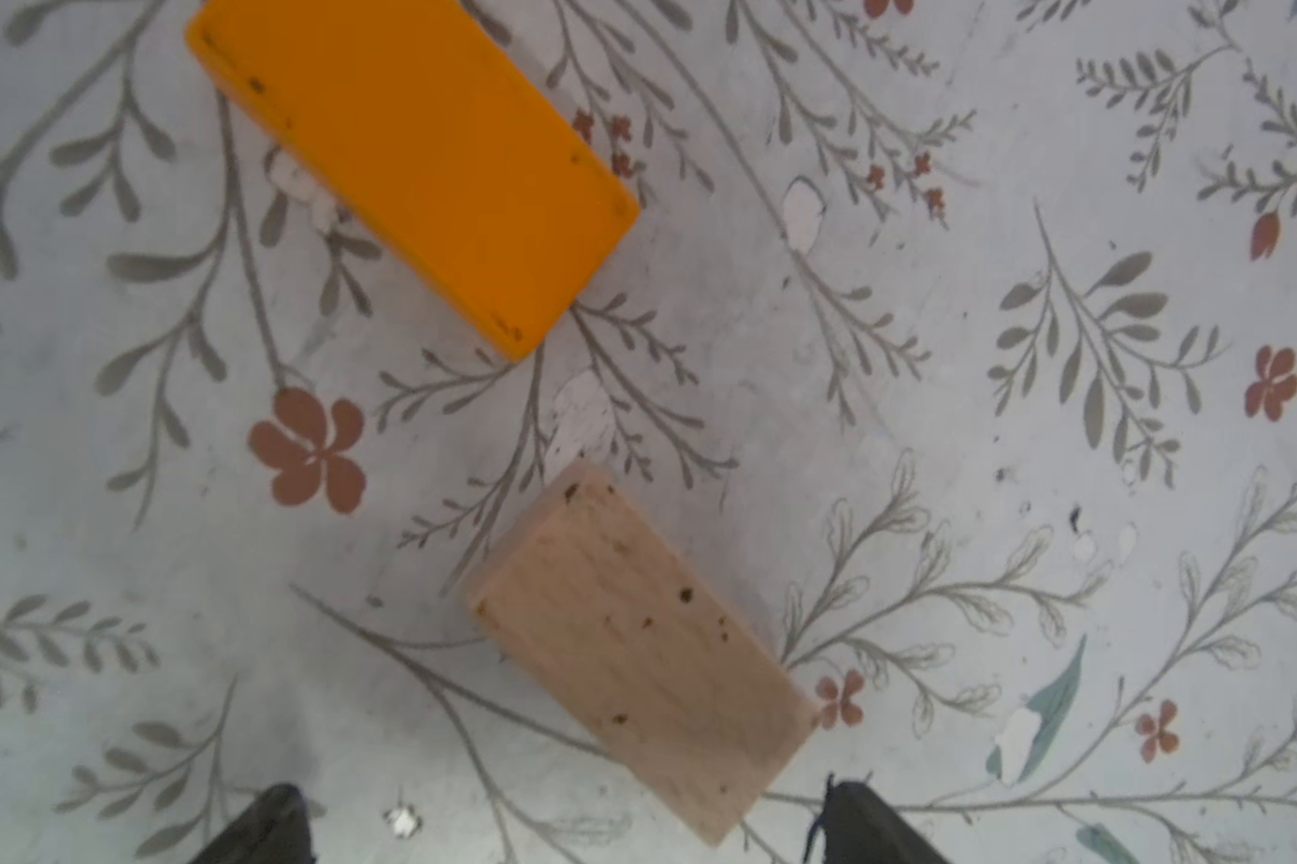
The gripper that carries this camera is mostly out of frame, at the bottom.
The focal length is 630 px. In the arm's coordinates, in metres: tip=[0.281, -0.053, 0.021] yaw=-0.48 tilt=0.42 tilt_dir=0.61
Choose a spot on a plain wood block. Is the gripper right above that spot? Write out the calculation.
Plain wood block: at (598, 609)
Going straight down, the gripper lands at: (546, 749)
Gap right in the image ~ 0.005 m
Gap up in the image ~ 0.029 m
Image right, in the arm's axes = (cos(yaw), sin(yaw)) = (cos(-0.48), sin(-0.48)) = (0.887, -0.462)
Image up, in the arm's axes = (-sin(yaw), cos(yaw)) = (0.462, 0.887)
Move = gap right * image right + gap up * image up = 0.005 * (0.887, -0.462) + 0.029 * (0.462, 0.887) = (0.018, 0.023) m
New position = tip + move = (0.281, -0.053) + (0.018, 0.023) = (0.299, -0.030) m
Distance to move = sqrt(0.018**2 + 0.023**2) = 0.029 m
Lined up (within 0.02 m)? 0.029 >= 0.02, so no
